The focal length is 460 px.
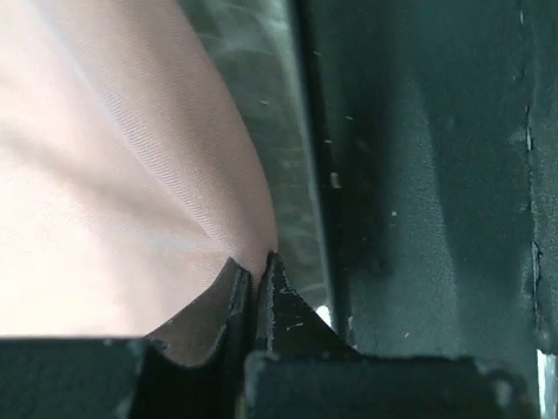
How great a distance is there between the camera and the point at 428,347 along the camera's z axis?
160 millimetres

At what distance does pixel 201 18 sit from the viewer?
0.522 ft

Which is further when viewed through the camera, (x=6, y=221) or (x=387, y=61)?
(x=6, y=221)

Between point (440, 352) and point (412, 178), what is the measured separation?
61mm

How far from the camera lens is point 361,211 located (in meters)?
0.157

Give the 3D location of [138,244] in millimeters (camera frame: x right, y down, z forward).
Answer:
(-53, 13, 174)

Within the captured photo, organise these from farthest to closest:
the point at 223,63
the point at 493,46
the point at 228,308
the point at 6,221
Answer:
1. the point at 6,221
2. the point at 223,63
3. the point at 493,46
4. the point at 228,308

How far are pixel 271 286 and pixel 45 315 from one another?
13.5cm

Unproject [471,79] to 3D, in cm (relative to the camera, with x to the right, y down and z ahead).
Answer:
(5.8, -3.9, 13.8)

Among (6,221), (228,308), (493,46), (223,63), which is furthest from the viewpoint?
(6,221)

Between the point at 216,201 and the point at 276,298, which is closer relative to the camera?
the point at 276,298

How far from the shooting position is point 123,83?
0.143 meters

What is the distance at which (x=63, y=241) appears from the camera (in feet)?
0.602

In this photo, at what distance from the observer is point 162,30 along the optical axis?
147 millimetres

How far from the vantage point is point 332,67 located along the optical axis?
0.150 m

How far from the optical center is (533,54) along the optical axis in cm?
13.1

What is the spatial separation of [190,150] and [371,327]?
8.8 cm

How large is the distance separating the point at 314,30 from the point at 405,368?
0.135 m

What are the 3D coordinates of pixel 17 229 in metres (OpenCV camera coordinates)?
(-0.107, 0.008, 0.188)

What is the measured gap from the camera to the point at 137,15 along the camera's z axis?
0.145 metres

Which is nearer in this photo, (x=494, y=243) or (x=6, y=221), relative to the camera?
(x=494, y=243)

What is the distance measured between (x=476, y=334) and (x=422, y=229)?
0.131ft

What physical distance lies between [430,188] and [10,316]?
7.29 inches
